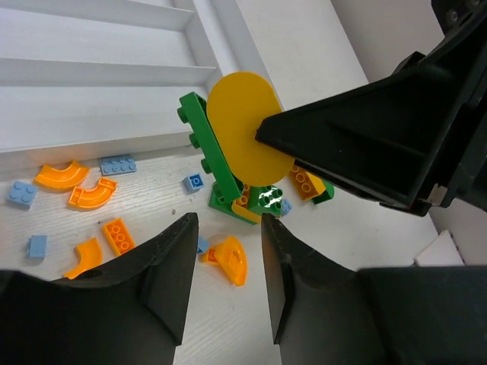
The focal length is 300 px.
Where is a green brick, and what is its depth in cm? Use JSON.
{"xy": [192, 113], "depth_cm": 15.9}
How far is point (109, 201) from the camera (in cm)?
26.8
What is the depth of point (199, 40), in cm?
36.6
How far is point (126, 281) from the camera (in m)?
0.064
